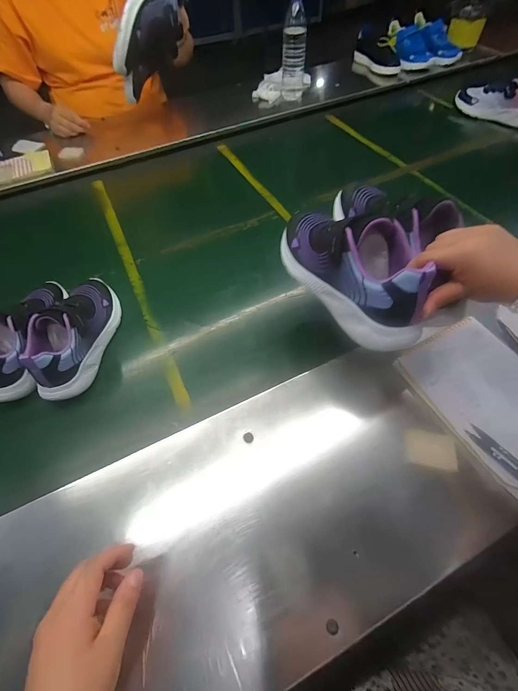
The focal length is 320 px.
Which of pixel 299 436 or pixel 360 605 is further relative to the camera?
pixel 299 436

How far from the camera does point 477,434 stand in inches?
15.03

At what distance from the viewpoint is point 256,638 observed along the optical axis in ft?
0.979

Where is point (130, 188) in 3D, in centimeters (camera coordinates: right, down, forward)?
(-39.8, -48.7, 97.8)

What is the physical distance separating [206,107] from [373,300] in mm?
1077

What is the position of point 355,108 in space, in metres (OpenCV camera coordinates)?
(0.320, -0.782, 1.044)

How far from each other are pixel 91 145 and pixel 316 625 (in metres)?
1.146

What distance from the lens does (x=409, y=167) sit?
29.50 inches

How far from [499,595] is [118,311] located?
2.480ft

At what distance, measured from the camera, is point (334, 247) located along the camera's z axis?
1.162 ft

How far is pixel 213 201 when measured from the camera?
1121 mm

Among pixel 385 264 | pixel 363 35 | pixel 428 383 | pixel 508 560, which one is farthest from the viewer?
pixel 363 35

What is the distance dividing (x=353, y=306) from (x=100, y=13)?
1094 millimetres

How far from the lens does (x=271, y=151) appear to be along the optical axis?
0.999 metres

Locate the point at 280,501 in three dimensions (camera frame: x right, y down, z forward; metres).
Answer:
(0.024, 0.176, 0.357)

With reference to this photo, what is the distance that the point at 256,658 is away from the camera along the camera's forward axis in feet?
0.952

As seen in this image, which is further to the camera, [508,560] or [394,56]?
[394,56]

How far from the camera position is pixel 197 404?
17.99 inches

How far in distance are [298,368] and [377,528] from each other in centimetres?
22.8

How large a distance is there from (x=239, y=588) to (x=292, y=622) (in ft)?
0.193

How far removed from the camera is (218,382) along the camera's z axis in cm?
47.1

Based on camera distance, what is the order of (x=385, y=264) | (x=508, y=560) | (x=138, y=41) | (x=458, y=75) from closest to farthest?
(x=385, y=264), (x=508, y=560), (x=138, y=41), (x=458, y=75)

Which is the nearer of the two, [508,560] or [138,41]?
[508,560]
